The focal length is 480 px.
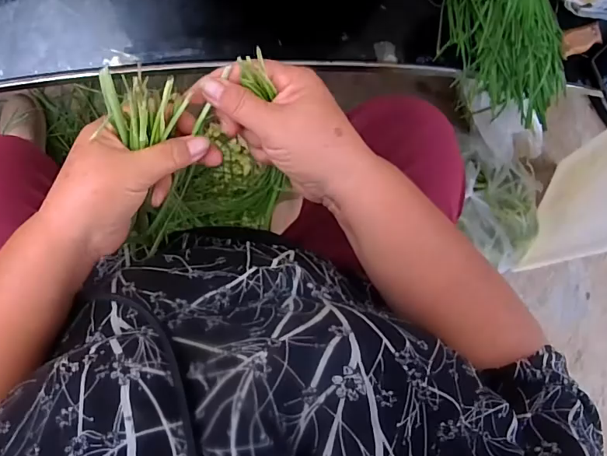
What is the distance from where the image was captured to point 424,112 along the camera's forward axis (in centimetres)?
50.2

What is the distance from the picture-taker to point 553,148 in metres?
1.088

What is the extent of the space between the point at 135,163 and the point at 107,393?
147 millimetres

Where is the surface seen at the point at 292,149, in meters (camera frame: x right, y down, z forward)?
(-0.006, -0.047, 0.293)

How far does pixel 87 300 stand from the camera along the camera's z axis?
31.1 cm

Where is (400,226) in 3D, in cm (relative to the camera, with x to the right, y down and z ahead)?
(6.3, -0.1, 30.3)

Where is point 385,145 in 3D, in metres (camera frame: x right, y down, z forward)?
(0.089, -0.084, 0.495)

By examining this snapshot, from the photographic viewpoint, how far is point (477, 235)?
933 mm

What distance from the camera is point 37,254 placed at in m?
0.258

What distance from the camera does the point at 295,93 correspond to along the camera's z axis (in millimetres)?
299

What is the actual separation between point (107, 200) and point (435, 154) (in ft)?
1.137

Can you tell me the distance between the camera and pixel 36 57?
0.451 m

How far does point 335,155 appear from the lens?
294 millimetres

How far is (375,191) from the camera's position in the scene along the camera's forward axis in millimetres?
302
